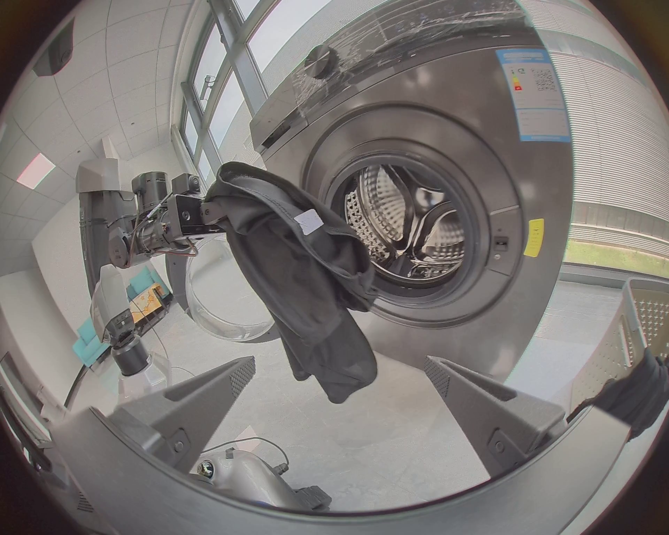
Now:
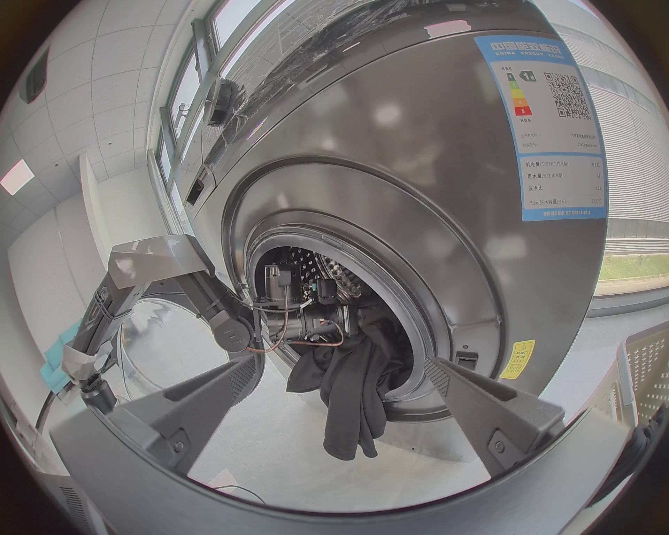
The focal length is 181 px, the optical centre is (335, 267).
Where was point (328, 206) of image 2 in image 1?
[412, 134]
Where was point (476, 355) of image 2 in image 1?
[506, 238]
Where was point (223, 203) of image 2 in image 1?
[316, 137]
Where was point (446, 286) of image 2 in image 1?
[485, 183]
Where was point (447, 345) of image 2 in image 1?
[487, 230]
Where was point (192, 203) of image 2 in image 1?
[269, 145]
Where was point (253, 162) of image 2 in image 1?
[355, 105]
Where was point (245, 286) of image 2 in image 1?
hidden
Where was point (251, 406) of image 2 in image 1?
hidden
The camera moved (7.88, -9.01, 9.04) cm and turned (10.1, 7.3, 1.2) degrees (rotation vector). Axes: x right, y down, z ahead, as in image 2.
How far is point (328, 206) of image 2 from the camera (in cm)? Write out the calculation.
In image 1: (412, 134)
Lens distortion: too large to triangulate
Estimated depth ≈ 15.1 cm
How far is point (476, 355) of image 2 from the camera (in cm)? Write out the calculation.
In image 1: (506, 238)
Lens distortion: too large to triangulate
Estimated depth ≈ 13.1 cm
